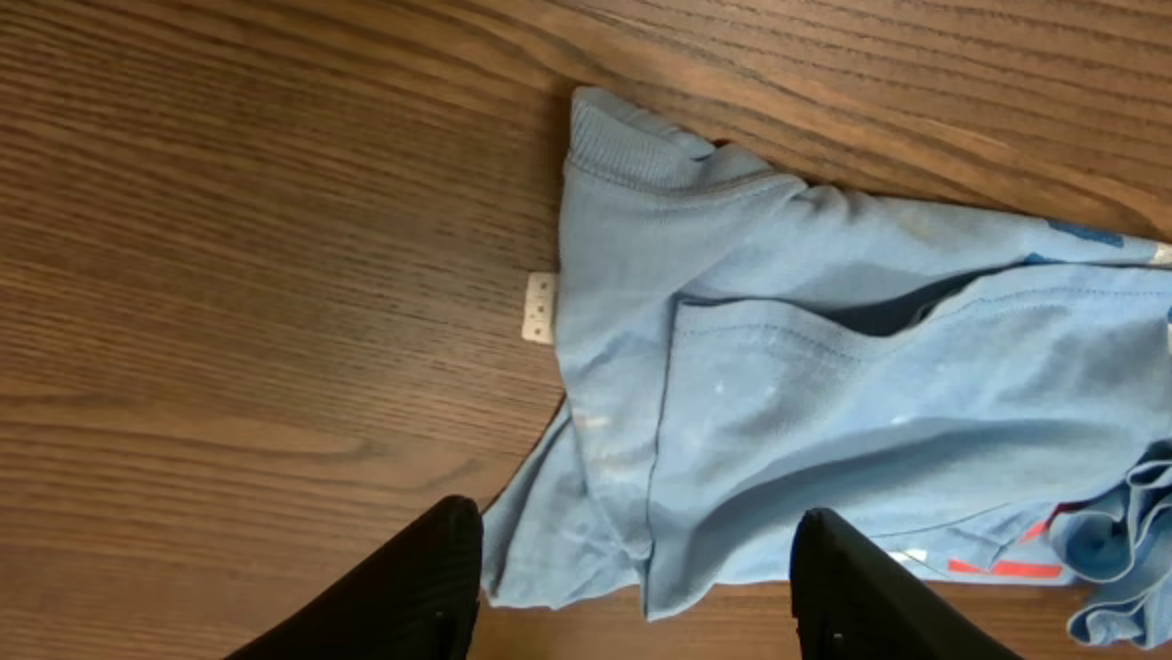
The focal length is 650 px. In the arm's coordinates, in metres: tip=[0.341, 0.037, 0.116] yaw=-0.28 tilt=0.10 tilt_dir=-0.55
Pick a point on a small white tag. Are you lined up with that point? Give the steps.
Small white tag: pixel (541, 293)
Spot straight below the gripper: (604, 236)
Offset right in the picture ≈ -0.021 m
Offset up in the picture ≈ -0.023 m
Picture right, in the arm's axes = (cos(yaw), sin(yaw)) = (cos(-0.28), sin(-0.28)) = (0.961, -0.276)
Picture up, in the arm's axes = (-sin(yaw), cos(yaw)) = (0.276, 0.961)
Move = offset right × picture right + offset up × picture up = -0.021 × (0.961, -0.276) + (-0.023) × (0.276, 0.961) = (-0.027, -0.016) m
New position = tip + move = (0.341, 0.037) + (-0.027, -0.016) = (0.314, 0.021) m
Length of the move = √((-0.027)² + (-0.016)²) = 0.031 m
Lined up (within 0.02 m)? 0.031 ≥ 0.02, so no
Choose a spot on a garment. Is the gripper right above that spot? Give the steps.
Garment: pixel (941, 369)
Spot straight below the gripper: (604, 236)
Offset right in the picture ≈ 0.115 m
Offset up in the picture ≈ -0.049 m
Picture right, in the arm's axes = (cos(yaw), sin(yaw)) = (cos(-0.28), sin(-0.28)) = (0.961, -0.276)
Picture up, in the arm's axes = (-sin(yaw), cos(yaw)) = (0.276, 0.961)
Move = offset right × picture right + offset up × picture up = 0.115 × (0.961, -0.276) + (-0.049) × (0.276, 0.961) = (0.097, -0.079) m
New position = tip + move = (0.341, 0.037) + (0.097, -0.079) = (0.438, -0.042) m
Length of the move = √(0.097² + (-0.079)²) = 0.125 m
Lined up (within 0.02 m)? 0.125 ≥ 0.02, so no
